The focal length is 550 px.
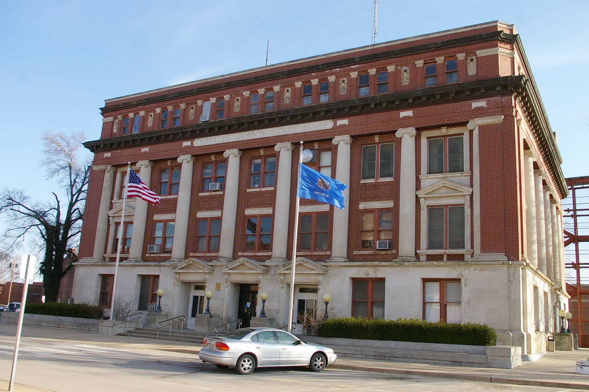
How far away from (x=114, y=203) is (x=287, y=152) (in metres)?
15.4

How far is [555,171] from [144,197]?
104 ft

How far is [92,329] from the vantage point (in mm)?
33814

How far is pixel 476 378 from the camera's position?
1844cm

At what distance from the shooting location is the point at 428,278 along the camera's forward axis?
27.9 meters

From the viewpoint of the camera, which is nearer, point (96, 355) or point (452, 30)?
point (96, 355)

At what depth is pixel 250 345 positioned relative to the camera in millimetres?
17262

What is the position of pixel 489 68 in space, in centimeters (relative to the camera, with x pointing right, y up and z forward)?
(1038, 677, 2860)

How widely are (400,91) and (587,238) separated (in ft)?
99.9

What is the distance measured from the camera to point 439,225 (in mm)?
28693

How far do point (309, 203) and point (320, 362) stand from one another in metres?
14.7

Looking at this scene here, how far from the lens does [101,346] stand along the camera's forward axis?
25247 millimetres

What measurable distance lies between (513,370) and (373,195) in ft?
41.3

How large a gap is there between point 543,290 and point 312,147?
689 inches

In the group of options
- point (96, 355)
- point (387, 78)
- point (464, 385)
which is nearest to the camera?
point (464, 385)

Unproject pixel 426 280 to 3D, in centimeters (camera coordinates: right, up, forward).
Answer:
(684, -435, 2822)

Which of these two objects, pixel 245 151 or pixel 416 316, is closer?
pixel 416 316

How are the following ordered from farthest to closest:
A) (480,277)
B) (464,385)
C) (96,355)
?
(480,277) > (96,355) > (464,385)

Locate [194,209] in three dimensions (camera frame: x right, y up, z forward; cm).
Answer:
(-680, -87, 3722)

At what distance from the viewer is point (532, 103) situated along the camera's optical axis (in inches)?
1193

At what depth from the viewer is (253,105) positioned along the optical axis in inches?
1437

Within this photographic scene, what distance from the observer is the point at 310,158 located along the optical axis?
27506mm

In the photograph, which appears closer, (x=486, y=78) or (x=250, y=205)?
(x=486, y=78)
